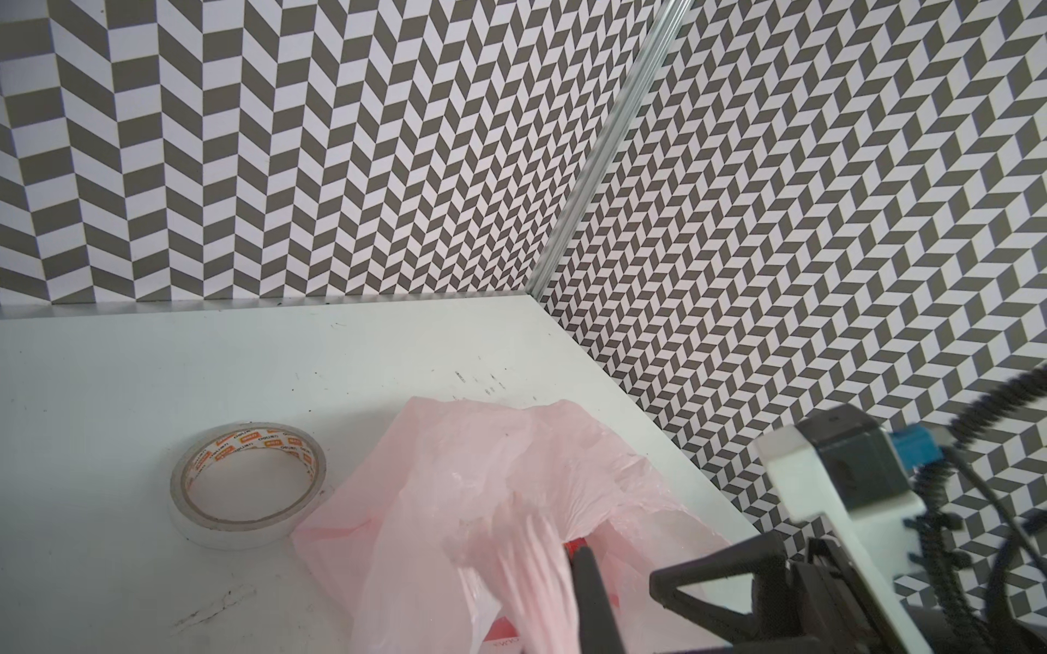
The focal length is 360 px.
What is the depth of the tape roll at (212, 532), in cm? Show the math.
Physical size: about 9.1 cm
Edges: (247, 423), (247, 548)
Size in the image = 548 - 423 = 125 px
Depth = focal length * physical size / size in the image = 360 * 9.1 / 125 = 26.2 cm
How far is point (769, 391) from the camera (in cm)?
62.6
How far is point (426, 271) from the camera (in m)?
0.587
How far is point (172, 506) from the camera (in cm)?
24.6
